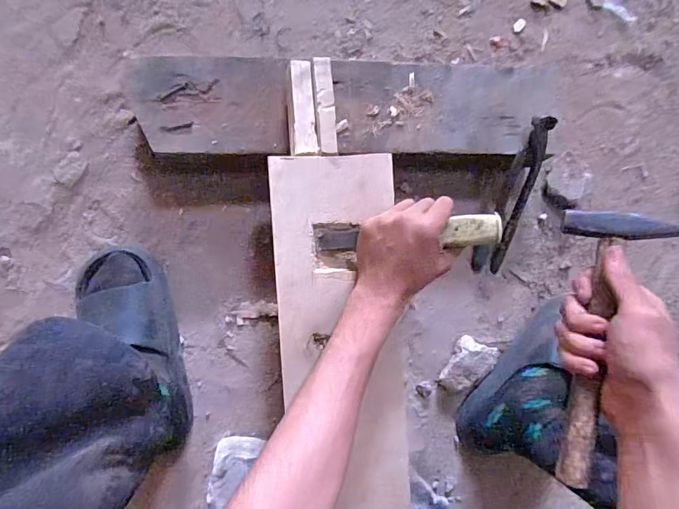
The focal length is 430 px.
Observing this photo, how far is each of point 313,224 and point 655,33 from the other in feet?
2.080

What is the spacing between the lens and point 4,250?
521mm

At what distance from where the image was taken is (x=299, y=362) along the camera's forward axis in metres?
0.456

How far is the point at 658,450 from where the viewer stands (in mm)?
295

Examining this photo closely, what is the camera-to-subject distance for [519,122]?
0.560 metres

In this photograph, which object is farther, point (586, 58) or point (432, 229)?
point (586, 58)

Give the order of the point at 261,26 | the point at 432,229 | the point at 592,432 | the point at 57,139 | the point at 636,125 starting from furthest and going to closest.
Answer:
the point at 636,125 > the point at 261,26 > the point at 57,139 > the point at 432,229 > the point at 592,432

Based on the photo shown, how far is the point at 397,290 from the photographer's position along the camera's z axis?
0.422 meters

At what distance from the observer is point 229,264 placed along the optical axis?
585 mm

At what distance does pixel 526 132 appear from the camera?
560 millimetres

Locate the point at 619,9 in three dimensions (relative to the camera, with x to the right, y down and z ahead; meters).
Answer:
(0.422, -0.367, 0.687)

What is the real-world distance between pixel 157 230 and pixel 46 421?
0.297m

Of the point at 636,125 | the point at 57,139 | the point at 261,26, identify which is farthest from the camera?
the point at 636,125

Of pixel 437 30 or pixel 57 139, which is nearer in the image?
pixel 57 139

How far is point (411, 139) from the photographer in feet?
1.795

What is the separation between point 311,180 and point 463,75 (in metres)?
0.249

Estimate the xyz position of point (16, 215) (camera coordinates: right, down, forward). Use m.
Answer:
(-0.394, -0.046, 0.523)

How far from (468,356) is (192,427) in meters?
0.390

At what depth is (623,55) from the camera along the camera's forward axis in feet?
2.232

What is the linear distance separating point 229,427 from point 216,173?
1.112ft

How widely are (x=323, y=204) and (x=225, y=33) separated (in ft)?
0.946

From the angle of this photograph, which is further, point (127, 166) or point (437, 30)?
point (437, 30)

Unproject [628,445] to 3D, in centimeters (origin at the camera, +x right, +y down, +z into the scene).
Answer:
(20.8, 13.9, 30.8)
